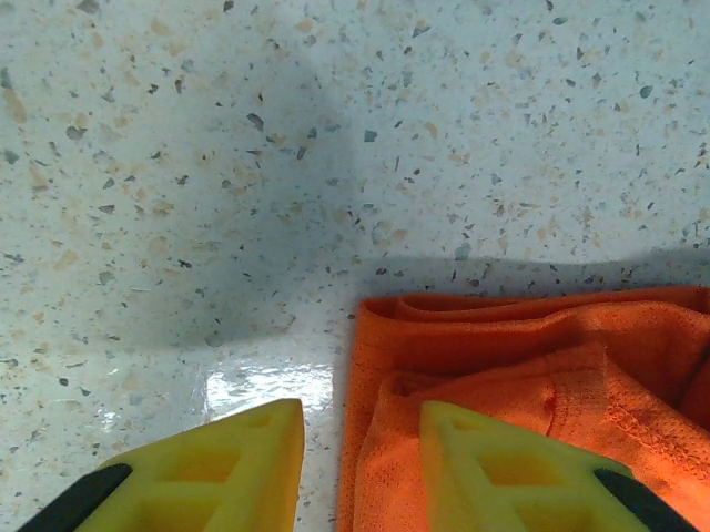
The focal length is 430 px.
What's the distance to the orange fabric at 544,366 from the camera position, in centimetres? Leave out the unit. 11
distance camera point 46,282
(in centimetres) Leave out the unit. 9
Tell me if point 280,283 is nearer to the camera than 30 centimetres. Yes
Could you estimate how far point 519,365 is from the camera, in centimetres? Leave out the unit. 11
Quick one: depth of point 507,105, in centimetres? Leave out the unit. 10
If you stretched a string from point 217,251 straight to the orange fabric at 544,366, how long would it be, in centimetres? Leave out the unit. 9
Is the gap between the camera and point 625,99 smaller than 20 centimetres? Yes
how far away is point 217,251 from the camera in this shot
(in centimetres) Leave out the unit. 10
